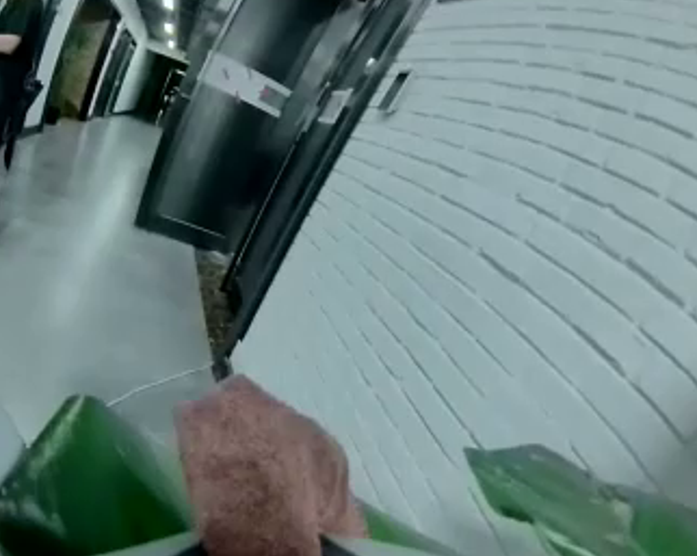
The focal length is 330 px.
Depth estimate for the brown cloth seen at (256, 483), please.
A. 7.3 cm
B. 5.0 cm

A.

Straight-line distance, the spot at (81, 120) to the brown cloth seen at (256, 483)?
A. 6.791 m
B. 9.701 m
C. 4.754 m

A.

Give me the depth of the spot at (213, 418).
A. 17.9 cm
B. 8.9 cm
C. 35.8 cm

B.

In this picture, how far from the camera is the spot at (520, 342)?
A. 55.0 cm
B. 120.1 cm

A.

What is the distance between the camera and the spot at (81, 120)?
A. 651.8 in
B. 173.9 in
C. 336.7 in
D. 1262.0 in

B.

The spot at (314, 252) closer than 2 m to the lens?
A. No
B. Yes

B.

